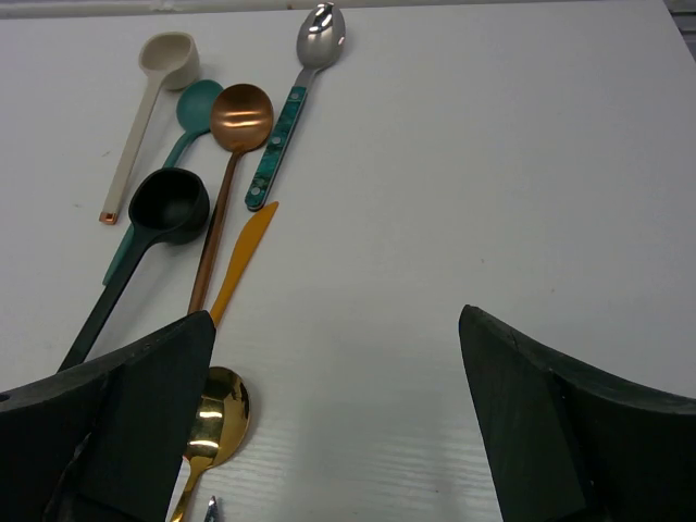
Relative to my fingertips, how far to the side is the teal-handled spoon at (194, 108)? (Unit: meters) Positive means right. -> -0.113
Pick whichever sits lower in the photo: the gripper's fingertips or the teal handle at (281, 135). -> the gripper's fingertips
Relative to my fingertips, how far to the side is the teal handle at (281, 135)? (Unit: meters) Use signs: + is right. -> -0.044
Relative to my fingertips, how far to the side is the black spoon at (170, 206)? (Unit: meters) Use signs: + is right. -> -0.112
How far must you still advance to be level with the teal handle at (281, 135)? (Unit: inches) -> 7.5
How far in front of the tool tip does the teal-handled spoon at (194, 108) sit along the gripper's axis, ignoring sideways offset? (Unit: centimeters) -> 22.0
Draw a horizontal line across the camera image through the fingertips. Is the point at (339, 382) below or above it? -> below
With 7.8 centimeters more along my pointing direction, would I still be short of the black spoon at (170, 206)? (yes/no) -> yes
